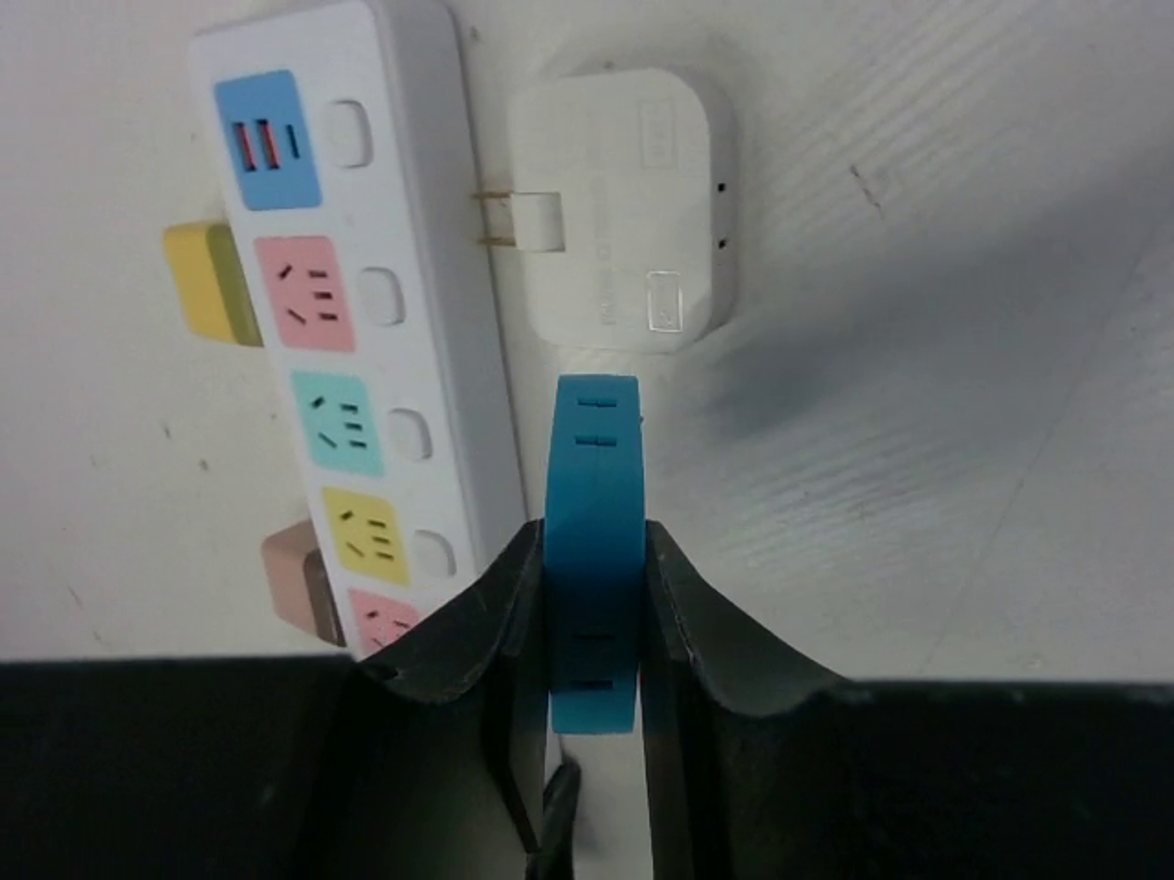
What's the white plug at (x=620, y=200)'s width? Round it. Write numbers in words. Six centimetres
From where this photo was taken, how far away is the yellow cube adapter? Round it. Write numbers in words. Twenty-two centimetres
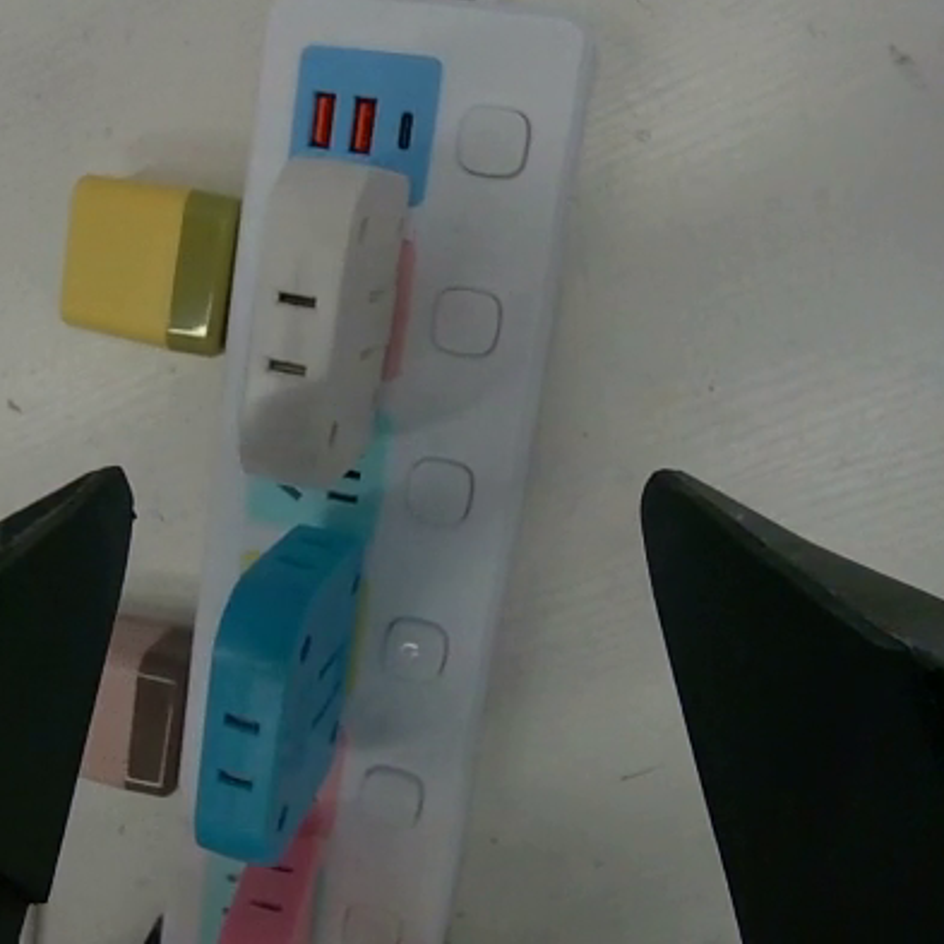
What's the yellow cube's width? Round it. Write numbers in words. Four centimetres
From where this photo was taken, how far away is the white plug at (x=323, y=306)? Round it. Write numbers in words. Eighteen centimetres
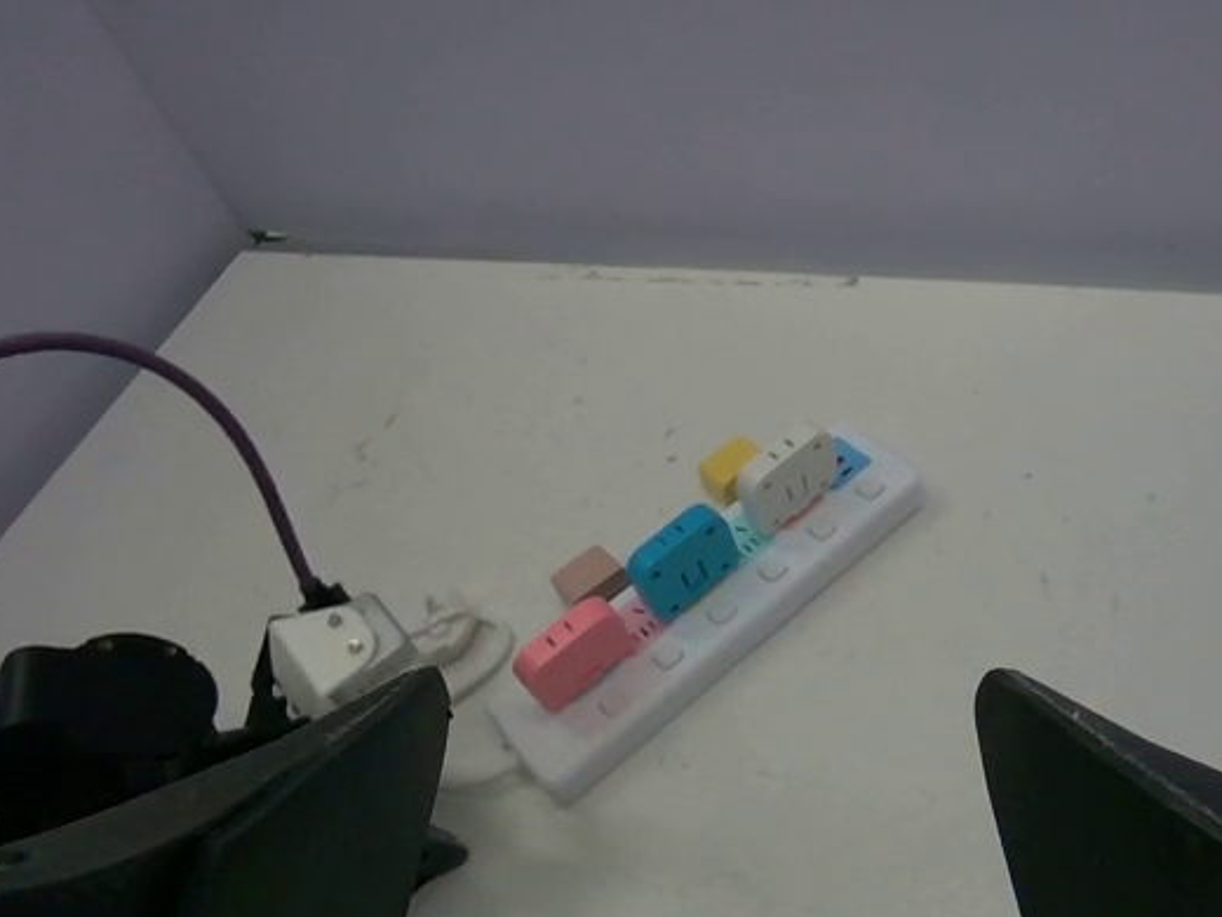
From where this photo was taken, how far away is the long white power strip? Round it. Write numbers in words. Fifty-four centimetres
